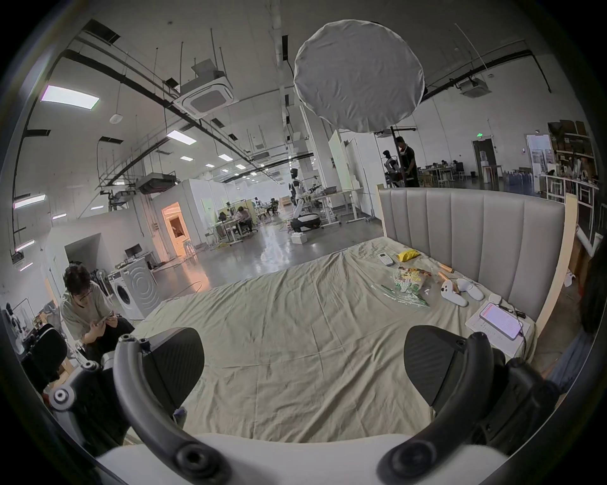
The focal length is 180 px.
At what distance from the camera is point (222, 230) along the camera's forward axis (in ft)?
22.177

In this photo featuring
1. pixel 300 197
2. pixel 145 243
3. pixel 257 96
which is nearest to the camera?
pixel 300 197

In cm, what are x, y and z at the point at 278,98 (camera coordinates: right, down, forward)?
(-102.1, -587.7, 574.8)

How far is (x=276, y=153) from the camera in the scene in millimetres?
7724

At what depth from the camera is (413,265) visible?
2.510 feet

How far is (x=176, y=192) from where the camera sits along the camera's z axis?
628.3 cm

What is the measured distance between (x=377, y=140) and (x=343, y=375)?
288.1 centimetres

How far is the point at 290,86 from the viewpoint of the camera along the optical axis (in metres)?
5.061

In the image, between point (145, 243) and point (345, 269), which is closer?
point (345, 269)

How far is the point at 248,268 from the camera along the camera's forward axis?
9.931 ft

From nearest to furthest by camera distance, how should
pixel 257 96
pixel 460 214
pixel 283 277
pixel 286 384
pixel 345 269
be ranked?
pixel 286 384, pixel 460 214, pixel 345 269, pixel 283 277, pixel 257 96

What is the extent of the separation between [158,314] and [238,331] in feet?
2.886

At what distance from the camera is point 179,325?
80.9 cm

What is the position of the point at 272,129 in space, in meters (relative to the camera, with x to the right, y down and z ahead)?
(-1.549, -5.556, 7.569)

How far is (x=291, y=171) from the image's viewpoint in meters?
4.185

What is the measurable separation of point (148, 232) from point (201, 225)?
2.612 metres

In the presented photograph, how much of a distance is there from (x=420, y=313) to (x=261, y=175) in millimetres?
8216

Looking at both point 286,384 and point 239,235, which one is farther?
point 239,235

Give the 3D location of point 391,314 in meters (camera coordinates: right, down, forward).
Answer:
(0.311, 0.254, 0.554)

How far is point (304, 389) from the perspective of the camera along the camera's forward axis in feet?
1.248

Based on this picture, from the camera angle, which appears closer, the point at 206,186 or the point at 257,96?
the point at 257,96

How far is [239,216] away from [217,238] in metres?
1.564

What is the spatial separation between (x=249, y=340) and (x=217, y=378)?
0.202 m
